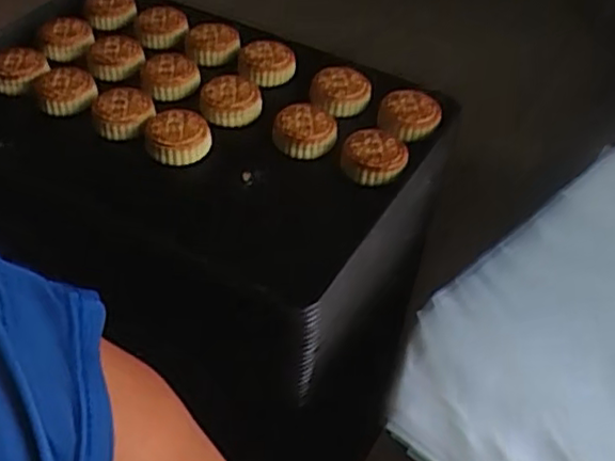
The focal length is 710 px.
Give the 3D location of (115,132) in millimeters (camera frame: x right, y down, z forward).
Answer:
(-229, -117, 840)

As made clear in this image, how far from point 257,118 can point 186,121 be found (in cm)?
9.4

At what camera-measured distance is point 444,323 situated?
0.744m

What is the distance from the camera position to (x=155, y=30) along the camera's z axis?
3.254 ft

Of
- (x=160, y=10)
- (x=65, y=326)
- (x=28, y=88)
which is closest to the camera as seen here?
(x=65, y=326)

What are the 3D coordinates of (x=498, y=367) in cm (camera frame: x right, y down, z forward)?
(18.7, 13.5, 70.8)

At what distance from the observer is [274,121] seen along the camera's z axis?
33.34 inches

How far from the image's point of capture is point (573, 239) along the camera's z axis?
2.618 ft

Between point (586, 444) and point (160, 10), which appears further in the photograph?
point (160, 10)

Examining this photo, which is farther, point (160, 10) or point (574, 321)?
point (160, 10)

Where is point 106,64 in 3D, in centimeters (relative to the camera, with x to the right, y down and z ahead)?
(-26.9, -22.2, 94.3)

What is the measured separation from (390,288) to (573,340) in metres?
0.210

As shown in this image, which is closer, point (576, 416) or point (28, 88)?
point (576, 416)

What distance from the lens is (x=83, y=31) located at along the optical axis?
3.308 feet

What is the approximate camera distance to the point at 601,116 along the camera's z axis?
1.073 metres

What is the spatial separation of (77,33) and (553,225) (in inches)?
26.84

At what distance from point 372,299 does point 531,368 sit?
18.4cm

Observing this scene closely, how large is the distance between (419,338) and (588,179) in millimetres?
342

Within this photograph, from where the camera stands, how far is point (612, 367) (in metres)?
0.707

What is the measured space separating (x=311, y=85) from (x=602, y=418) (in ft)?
1.684

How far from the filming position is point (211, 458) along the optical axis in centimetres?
30.1

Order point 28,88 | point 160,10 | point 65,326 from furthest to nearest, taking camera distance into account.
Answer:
point 160,10, point 28,88, point 65,326

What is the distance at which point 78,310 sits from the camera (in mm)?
255
